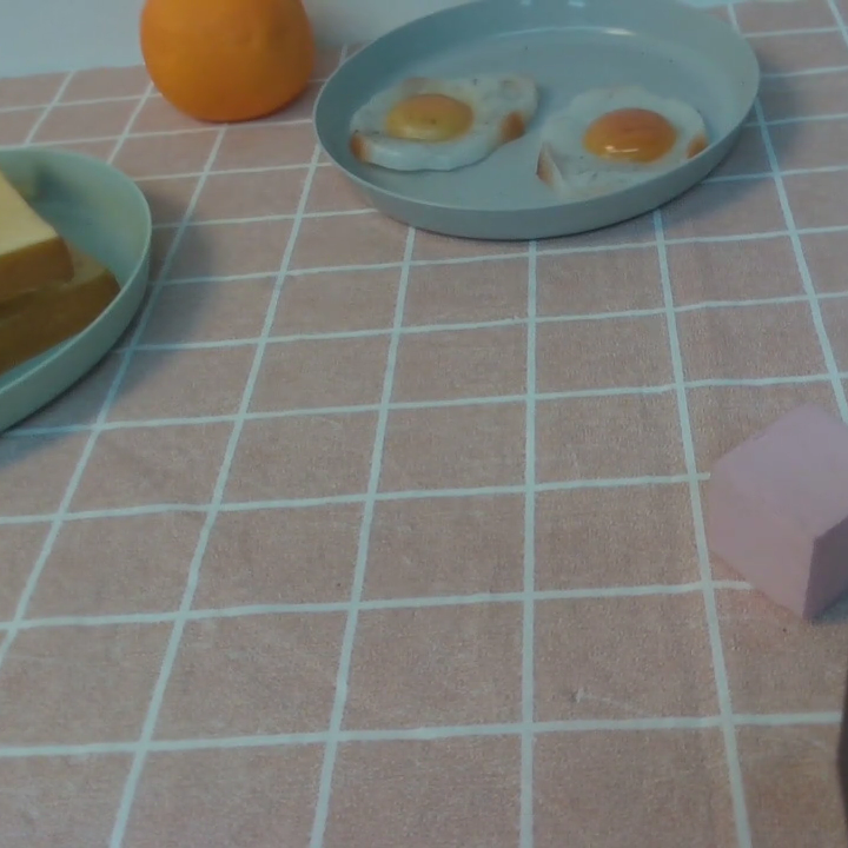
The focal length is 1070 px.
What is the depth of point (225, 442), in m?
0.342
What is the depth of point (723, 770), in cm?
24.6
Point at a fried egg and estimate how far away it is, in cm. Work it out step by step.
Location: (429, 125)
Edges: (352, 126), (530, 121)
Apparent size = sqrt((530 - 352)**2 + (126 - 121)**2) = 178 px
Actual size ~ 7.8 cm
Depth = focal length * actual size / apparent size = 1070 * 7.8 / 178 = 46.9 cm
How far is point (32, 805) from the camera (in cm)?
25.9
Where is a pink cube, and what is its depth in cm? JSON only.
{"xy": [806, 490], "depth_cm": 25.5}
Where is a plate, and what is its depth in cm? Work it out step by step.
Location: (581, 45)
Edges: (315, 120), (742, 120)
Apparent size = 742 - 315 = 427 px
Actual size ~ 17.8 cm
Depth = focal length * actual size / apparent size = 1070 * 17.8 / 427 = 44.6 cm
